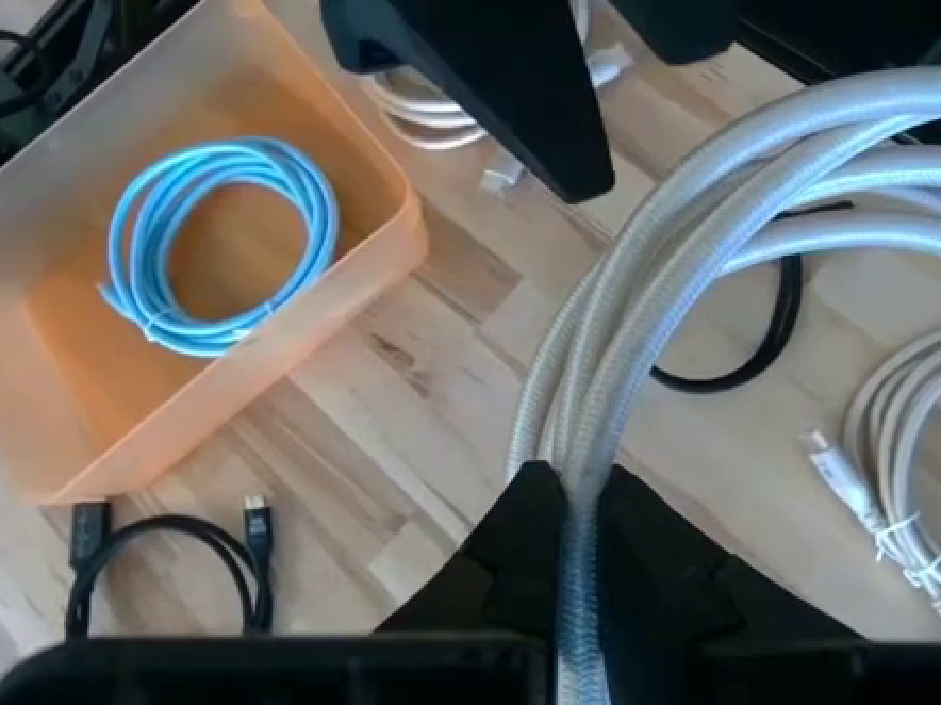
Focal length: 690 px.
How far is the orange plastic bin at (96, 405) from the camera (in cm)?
39.2
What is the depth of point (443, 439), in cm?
38.0
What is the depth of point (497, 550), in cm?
7.5
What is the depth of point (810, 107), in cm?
9.6
